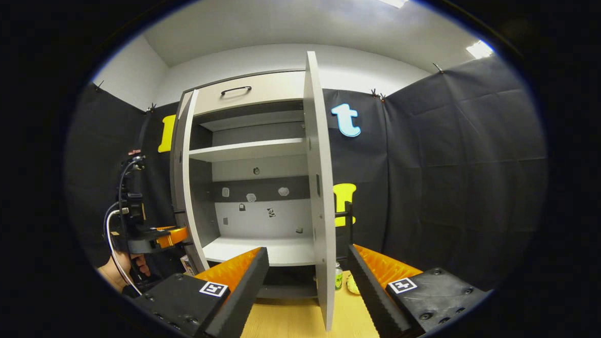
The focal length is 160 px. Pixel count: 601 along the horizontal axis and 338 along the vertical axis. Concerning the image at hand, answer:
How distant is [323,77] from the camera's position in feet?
2.708

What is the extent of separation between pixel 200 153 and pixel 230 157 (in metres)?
0.158

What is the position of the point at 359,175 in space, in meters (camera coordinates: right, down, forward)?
(0.313, 0.035, 0.778)

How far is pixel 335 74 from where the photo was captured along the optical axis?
0.830 m

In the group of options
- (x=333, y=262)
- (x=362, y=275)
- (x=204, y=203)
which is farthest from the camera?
(x=204, y=203)

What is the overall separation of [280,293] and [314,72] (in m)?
0.785

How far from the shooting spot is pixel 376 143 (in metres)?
0.793

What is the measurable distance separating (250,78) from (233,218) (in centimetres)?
65.3

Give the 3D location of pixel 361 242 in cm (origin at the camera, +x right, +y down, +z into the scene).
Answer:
(36.7, 48.8, 76.7)

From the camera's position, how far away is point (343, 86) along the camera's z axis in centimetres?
82.9

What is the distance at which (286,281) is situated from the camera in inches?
17.57

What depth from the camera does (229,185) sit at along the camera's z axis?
0.626 meters

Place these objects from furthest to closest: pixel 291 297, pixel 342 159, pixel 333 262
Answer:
pixel 342 159 > pixel 291 297 > pixel 333 262

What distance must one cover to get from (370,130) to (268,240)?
0.831 m

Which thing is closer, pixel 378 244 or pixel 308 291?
pixel 308 291

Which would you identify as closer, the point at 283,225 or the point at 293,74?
the point at 293,74

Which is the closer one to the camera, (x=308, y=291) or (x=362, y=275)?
(x=362, y=275)

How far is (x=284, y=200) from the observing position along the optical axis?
0.642m

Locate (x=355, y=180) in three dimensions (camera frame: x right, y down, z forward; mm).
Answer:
(285, 66, 775)

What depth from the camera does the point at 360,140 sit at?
78.5cm

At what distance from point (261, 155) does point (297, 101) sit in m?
0.279

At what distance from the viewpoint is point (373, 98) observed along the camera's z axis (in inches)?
31.68

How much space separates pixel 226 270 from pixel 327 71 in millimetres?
1170
